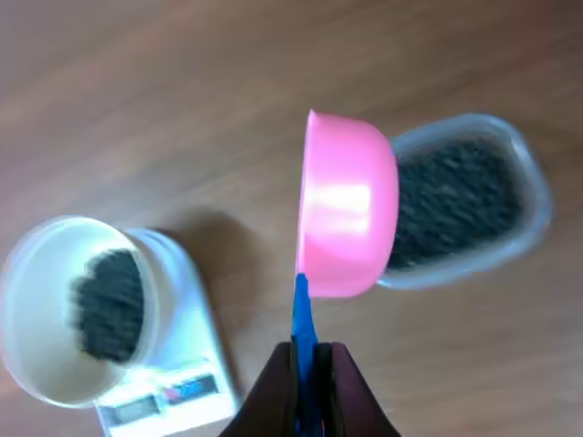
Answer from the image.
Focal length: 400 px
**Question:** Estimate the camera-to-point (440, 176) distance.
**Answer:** Roughly 338 mm.

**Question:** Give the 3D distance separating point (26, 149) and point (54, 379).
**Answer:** Roughly 319 mm.

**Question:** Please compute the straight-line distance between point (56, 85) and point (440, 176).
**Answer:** Roughly 507 mm.

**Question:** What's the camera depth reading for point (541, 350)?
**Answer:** Roughly 338 mm.

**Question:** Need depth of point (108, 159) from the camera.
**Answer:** Roughly 501 mm.

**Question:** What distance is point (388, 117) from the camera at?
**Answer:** Roughly 402 mm.

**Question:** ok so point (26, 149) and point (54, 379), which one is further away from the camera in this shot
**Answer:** Point (26, 149).

